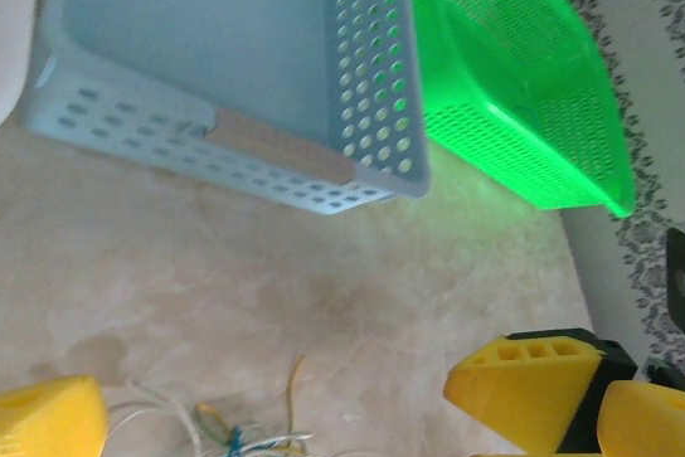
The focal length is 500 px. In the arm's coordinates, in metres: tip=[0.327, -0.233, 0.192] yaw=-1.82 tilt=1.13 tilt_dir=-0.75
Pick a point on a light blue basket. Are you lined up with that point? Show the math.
Light blue basket: pixel (234, 52)
Spot straight below the gripper: (54, 434)
Error right in the picture ≈ 0.048 m
Error up in the picture ≈ 0.235 m
Picture right, in the arm's axes = (cos(yaw), sin(yaw)) = (cos(-1.82), sin(-1.82)) = (-0.247, -0.969)
Picture up, in the arm's axes = (-sin(yaw), cos(yaw)) = (0.969, -0.247)
Move = error right × picture right + error up × picture up = 0.048 × (-0.247, -0.969) + 0.235 × (0.969, -0.247) = (0.216, -0.105) m
Goal = tip + move = (0.327, -0.233) + (0.216, -0.105) = (0.543, -0.338) m
Distance to move = √(0.216² + (-0.105)²) = 0.240 m
Lined up (within 0.02 m)? 0.240 ≥ 0.02, so no
